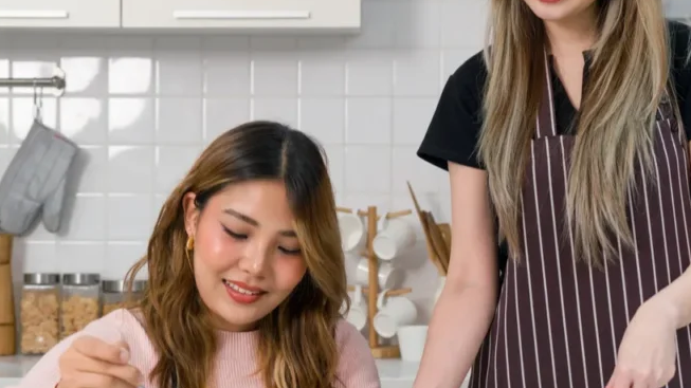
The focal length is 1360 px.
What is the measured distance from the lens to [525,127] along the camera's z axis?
1.77m

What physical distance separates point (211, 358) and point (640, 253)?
57 cm

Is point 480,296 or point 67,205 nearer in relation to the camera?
point 480,296

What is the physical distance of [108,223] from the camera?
3334 millimetres

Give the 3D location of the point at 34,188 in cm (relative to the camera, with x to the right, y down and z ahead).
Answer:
(-74, -1, 329)

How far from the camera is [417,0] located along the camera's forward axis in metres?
3.30

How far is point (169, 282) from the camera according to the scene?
1.75 m

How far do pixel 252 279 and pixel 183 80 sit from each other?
1738mm

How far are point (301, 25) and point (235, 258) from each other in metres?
1.39

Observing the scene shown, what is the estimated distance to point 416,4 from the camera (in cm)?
330

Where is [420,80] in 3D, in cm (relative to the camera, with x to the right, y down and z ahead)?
(18, -27, 330)

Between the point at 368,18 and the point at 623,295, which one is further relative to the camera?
the point at 368,18

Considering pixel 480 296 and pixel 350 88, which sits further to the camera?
pixel 350 88

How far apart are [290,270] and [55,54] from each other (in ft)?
6.02

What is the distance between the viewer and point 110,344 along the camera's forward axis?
1354mm

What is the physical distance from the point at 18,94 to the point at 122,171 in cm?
31

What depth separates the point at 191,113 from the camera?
3.32 metres

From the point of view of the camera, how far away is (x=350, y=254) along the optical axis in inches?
126

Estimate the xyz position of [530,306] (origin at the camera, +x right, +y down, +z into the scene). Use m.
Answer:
(0.24, 0.15, 1.79)

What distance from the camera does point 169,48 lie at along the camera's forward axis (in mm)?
3315

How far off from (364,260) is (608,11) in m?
1.52
